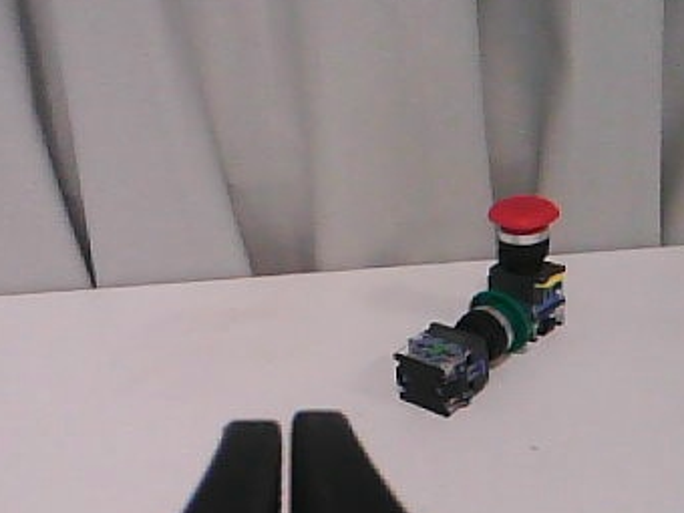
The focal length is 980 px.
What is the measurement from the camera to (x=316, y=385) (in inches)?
22.05

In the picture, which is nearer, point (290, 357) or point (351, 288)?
point (290, 357)

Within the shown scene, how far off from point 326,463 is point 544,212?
47.5cm

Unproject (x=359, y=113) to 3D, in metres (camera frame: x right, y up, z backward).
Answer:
(0.011, 0.093, -0.638)

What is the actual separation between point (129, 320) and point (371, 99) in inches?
8.54

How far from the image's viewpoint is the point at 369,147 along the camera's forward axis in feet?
2.134

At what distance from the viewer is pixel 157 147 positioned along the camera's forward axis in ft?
2.141

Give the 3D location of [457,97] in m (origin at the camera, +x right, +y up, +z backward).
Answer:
(0.074, 0.101, -0.630)

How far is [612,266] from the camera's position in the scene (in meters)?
0.658

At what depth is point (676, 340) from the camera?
1.855 ft

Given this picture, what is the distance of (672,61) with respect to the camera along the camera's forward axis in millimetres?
635

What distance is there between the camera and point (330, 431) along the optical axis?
0.364 ft

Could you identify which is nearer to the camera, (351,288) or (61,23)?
(61,23)

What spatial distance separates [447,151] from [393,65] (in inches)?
2.78

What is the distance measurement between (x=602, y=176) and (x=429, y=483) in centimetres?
27.5

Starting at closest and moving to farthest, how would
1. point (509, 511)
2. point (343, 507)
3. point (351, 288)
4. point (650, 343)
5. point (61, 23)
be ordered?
point (343, 507), point (509, 511), point (650, 343), point (61, 23), point (351, 288)

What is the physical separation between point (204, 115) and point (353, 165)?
10.5 centimetres

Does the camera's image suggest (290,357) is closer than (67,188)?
Yes

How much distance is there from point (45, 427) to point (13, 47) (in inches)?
9.79

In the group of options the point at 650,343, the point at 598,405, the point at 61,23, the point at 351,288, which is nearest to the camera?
the point at 598,405

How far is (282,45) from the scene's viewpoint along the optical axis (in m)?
0.634

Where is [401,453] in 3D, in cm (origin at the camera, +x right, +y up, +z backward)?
(2.9, -9.8, -49.4)

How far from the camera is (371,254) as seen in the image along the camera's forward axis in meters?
0.695
